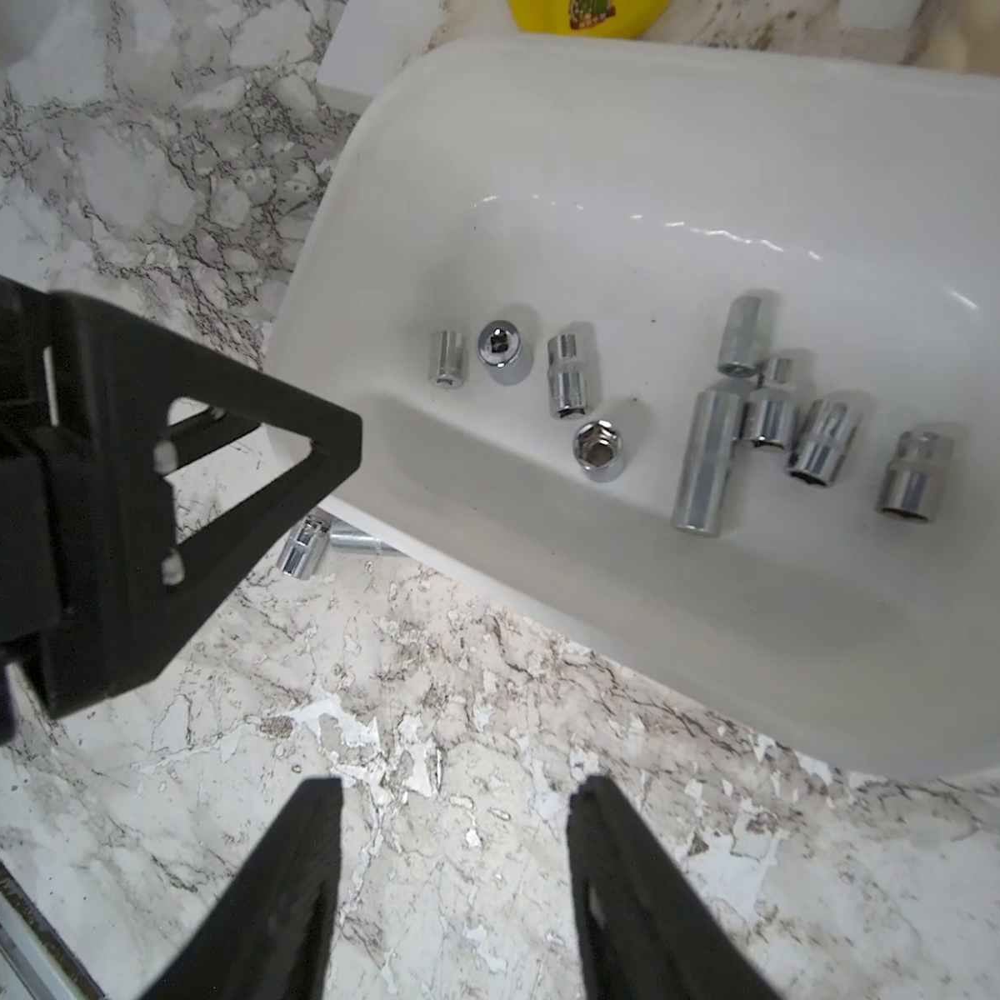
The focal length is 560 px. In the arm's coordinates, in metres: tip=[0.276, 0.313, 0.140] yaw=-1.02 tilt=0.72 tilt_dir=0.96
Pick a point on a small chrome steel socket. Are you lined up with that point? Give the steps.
Small chrome steel socket: at (917, 470)
Spot straight below the gripper: (555, 701)
Offset right in the picture ≈ 0.117 m
Offset up in the picture ≈ 0.074 m
Picture right, in the arm's axes = (cos(yaw), sin(yaw)) = (cos(-1.02), sin(-1.02)) = (0.523, -0.852)
Picture up, in the arm's axes = (-sin(yaw), cos(yaw)) = (0.852, 0.523)
Move = offset right * picture right + offset up * picture up = 0.117 * (0.523, -0.852) + 0.074 * (0.852, 0.523) = (0.124, -0.061) m
Target = tip + move = (0.276, 0.313) + (0.124, -0.061) = (0.400, 0.252) m
Distance to move = sqrt(0.124^2 + (-0.061)^2) = 0.138 m
Lined up (within 0.02 m)? 0.138 >= 0.02, so no
